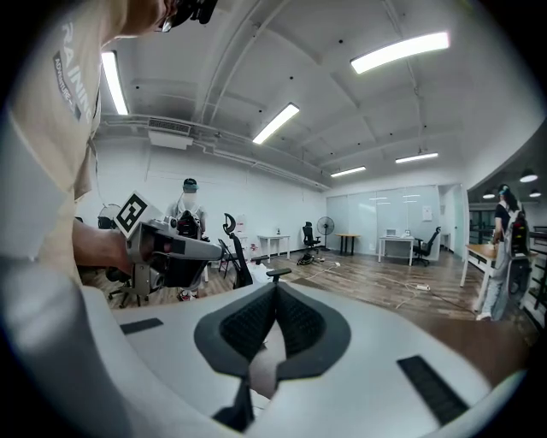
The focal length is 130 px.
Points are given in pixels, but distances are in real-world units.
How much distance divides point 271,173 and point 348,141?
2.735 meters

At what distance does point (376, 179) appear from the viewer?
3.912m

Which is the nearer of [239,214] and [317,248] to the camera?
[239,214]

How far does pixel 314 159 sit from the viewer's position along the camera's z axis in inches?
189.79

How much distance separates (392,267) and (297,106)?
406.7 centimetres

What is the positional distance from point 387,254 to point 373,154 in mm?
3490

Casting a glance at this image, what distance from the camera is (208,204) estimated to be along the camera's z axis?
303.8 centimetres

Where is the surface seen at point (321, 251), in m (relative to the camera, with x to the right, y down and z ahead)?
(1.721, 1.194, 4.729)

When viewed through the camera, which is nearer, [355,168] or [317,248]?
[355,168]

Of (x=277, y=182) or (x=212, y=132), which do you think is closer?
(x=212, y=132)

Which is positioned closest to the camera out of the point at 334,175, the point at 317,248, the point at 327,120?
the point at 327,120

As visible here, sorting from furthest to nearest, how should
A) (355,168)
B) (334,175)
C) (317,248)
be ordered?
1. (317,248)
2. (334,175)
3. (355,168)

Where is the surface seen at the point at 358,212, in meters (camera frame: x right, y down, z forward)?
(3.117, -0.312, 4.455)

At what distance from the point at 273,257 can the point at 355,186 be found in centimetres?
411.8

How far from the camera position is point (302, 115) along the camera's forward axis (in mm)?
2643

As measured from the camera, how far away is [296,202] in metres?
4.811

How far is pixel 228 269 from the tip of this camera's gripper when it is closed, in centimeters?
314.9

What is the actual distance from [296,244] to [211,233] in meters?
2.990

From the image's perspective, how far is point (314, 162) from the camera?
4.879 m

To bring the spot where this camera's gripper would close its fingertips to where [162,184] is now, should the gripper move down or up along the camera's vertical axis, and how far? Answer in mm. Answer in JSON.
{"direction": "up", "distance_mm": 915}

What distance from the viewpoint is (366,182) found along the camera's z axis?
4230 millimetres

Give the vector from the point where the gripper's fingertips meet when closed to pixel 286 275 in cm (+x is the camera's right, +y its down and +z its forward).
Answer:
(22.1, 111.6, 255.2)

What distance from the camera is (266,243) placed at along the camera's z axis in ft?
13.063

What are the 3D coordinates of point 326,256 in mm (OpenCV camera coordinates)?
(1647, 1187, 4094)

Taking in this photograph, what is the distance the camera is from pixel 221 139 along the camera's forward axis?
2939mm

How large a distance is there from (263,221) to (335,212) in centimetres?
319.5

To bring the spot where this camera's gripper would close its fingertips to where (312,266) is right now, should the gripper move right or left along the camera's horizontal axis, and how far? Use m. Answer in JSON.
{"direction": "right", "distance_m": 0.924}
